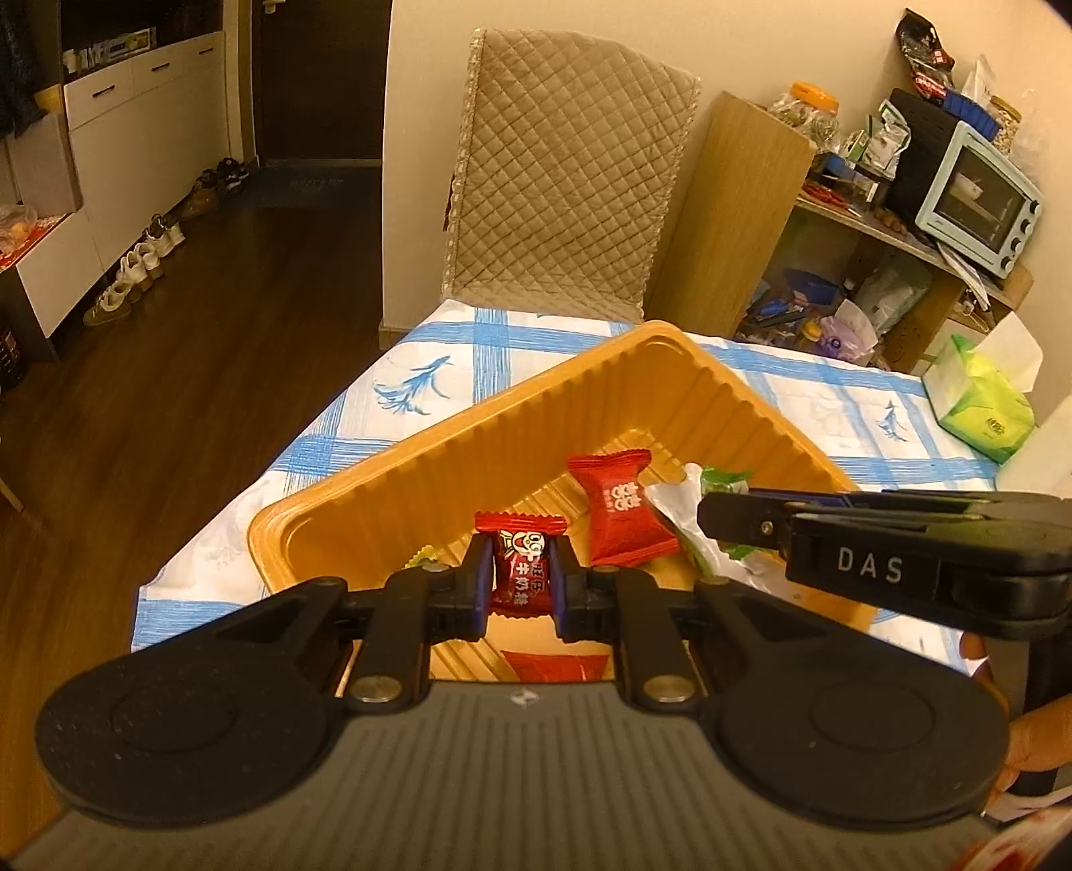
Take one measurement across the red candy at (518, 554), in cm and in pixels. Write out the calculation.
Actual span ≈ 3.1 cm
Edge pixels: (514, 615), (521, 514)
Apparent span = sqrt((521 - 514)^2 + (615 - 514)^2) = 101 px
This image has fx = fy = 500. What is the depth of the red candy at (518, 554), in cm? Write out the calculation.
Distance from the camera = focal length * actual span / apparent span = 500 * 3.1 / 101 = 15.3 cm
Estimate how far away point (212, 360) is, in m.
1.32
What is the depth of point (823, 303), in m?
1.04
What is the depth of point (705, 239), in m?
1.01
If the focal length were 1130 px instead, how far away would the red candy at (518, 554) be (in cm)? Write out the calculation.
Distance from the camera = focal length * actual span / apparent span = 1130 * 3.1 / 101 = 34.7 cm
